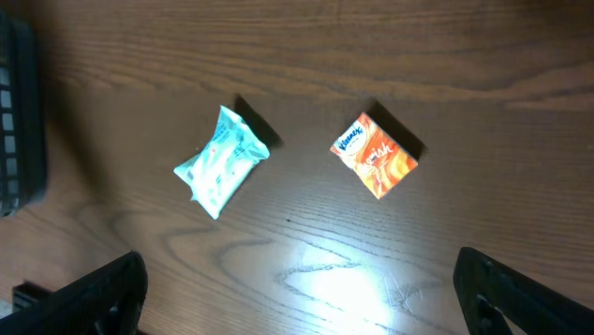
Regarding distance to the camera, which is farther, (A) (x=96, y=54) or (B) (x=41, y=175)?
(B) (x=41, y=175)

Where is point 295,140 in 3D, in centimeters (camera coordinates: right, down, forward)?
(-0.2, -3.2, 35.8)

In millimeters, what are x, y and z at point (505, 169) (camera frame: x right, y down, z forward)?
(195, 2, 283)

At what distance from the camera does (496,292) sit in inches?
3.01

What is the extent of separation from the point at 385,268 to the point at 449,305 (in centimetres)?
7.0

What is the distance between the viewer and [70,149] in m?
0.510

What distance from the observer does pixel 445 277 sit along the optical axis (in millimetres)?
309

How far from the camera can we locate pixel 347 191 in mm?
340

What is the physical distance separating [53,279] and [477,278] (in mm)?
711

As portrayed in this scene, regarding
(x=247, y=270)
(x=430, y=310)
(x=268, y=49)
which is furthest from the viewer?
(x=247, y=270)

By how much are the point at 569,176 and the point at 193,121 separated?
0.412 metres

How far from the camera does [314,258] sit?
36.1cm

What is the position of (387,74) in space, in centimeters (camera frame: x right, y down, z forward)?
(9.4, -9.6, 31.5)

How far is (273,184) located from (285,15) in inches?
7.84

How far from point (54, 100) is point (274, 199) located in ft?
1.451

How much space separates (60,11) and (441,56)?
1.921 feet

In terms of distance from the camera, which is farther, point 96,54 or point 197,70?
point 96,54

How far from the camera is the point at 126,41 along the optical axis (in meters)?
0.444

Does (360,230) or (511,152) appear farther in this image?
(360,230)

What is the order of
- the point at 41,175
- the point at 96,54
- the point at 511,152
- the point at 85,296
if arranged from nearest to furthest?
the point at 85,296 < the point at 511,152 < the point at 96,54 < the point at 41,175

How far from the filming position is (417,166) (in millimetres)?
311

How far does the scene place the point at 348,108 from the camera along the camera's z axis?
333 mm

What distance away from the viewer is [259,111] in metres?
0.372
